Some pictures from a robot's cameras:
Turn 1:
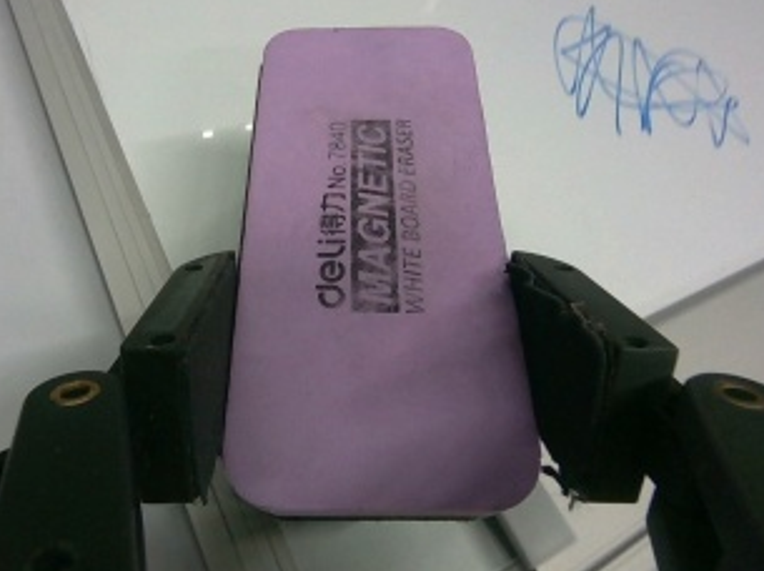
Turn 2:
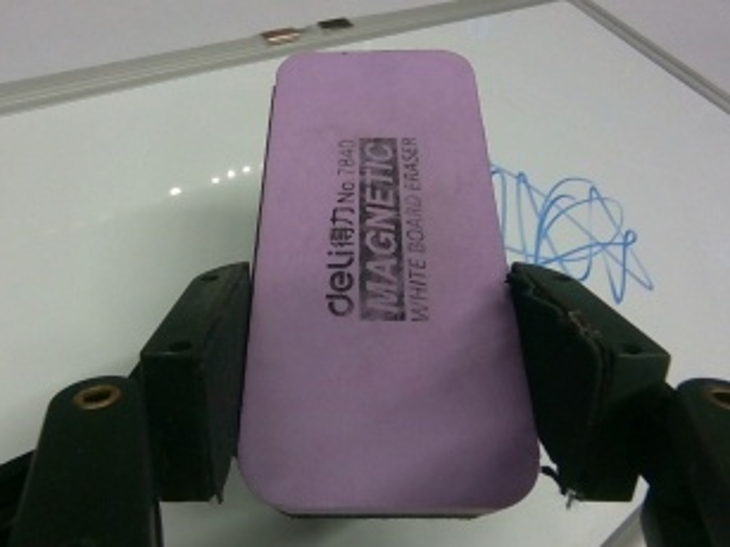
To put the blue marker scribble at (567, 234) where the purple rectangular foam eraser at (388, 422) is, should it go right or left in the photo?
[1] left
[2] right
1
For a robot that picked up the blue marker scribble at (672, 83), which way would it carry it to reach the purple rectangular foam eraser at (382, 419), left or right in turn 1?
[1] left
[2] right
1
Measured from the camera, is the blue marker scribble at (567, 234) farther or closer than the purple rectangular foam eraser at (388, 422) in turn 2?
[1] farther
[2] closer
1
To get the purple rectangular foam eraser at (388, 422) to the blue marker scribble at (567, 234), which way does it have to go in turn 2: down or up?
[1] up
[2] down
1
